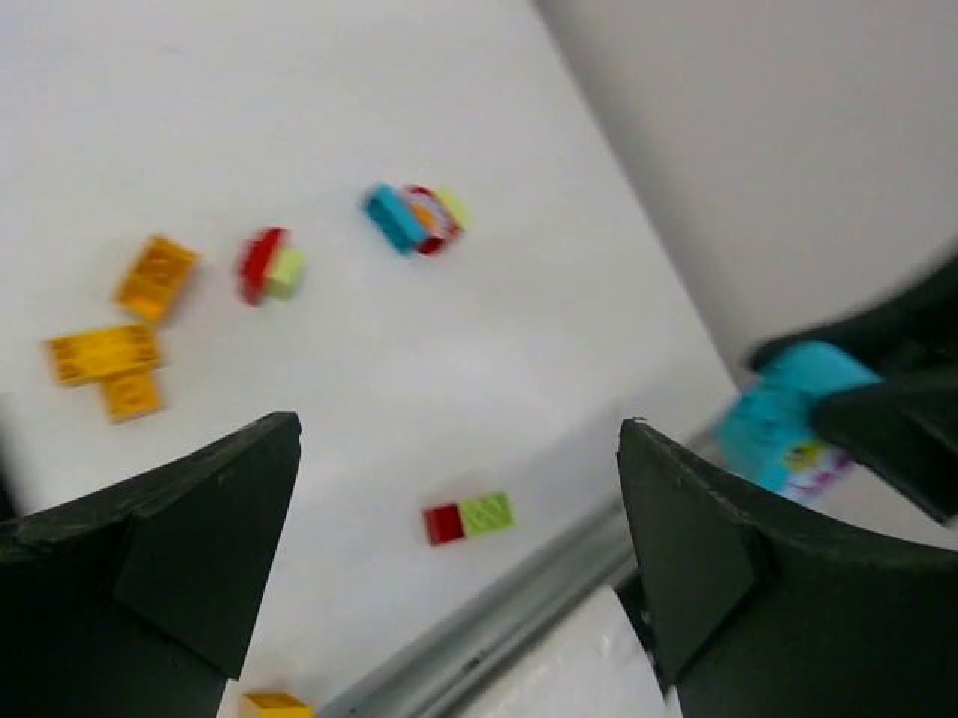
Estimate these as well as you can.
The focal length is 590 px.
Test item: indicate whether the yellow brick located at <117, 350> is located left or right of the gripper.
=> left
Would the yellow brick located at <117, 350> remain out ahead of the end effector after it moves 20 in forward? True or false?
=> false
